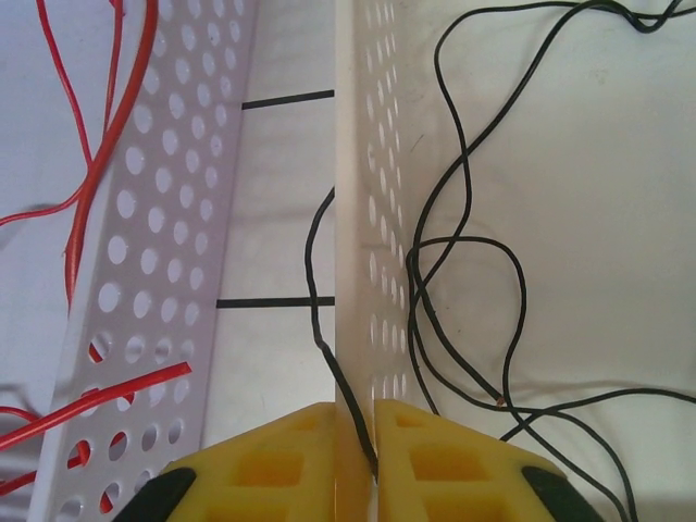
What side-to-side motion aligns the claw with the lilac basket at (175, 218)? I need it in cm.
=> It's 6.5 cm left.
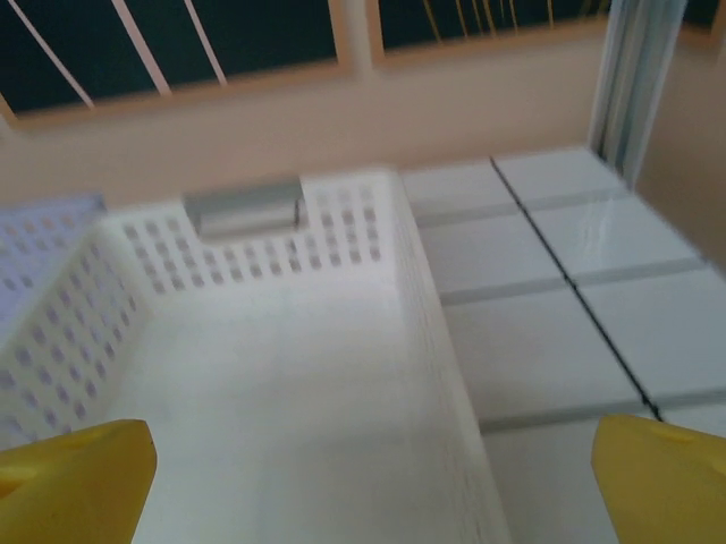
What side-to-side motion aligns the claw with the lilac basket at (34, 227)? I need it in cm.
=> It's 25.5 cm left.
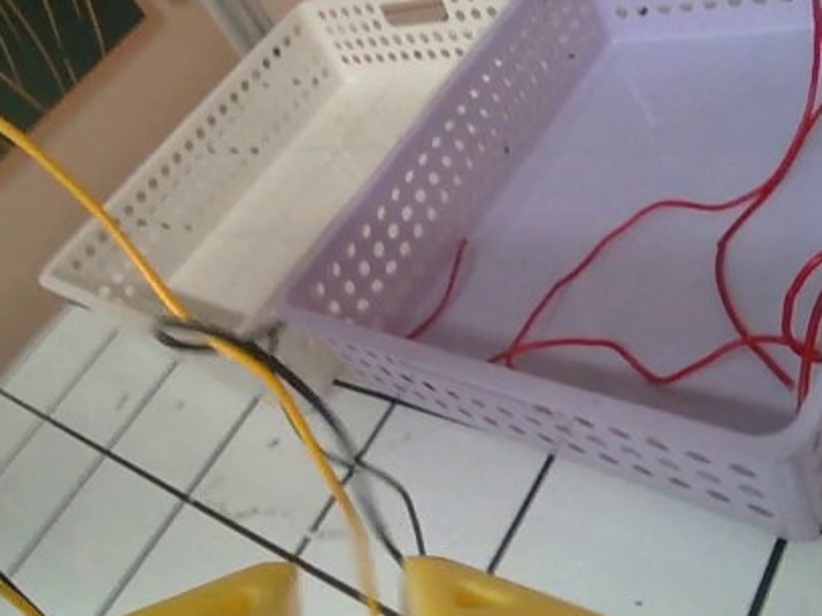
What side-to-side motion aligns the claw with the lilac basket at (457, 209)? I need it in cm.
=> It's 7.0 cm right.
